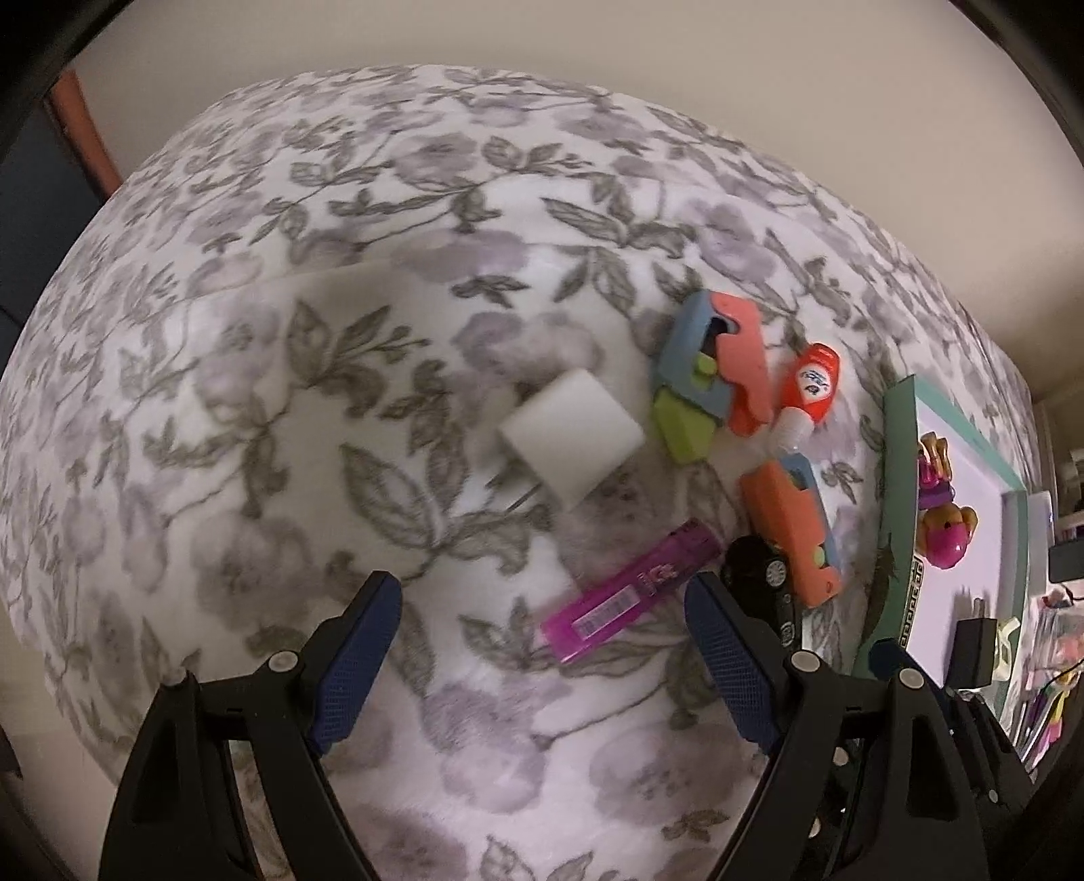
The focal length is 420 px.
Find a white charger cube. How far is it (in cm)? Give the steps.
Position in the image: (573, 441)
Edge pixels: (531, 470), (615, 398)
Apparent span = sqrt((615 - 531)^2 + (470 - 398)^2) = 111 px
Real span: about 4.2 cm
Distance = focal length * real span / apparent span = 420 * 4.2 / 111 = 15.9 cm
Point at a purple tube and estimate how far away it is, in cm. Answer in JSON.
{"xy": [631, 593], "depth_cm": 15.3}
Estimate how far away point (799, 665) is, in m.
0.068
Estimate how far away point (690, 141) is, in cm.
25.8
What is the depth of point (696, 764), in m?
0.143
